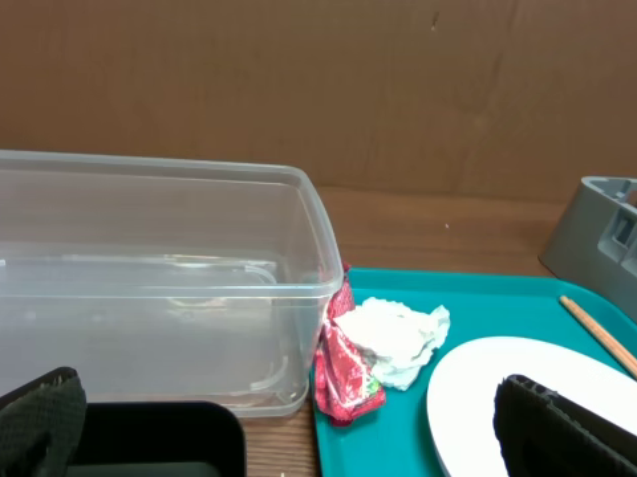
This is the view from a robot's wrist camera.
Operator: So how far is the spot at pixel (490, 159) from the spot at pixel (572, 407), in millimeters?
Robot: about 622 mm
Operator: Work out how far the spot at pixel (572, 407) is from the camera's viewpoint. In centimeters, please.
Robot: about 7.8 cm
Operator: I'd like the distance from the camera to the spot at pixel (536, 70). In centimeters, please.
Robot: about 58.8 cm
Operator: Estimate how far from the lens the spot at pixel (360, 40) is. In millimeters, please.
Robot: about 539 mm
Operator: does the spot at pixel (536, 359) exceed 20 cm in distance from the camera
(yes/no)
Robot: yes
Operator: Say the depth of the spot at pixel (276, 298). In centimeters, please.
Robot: about 23.6 cm
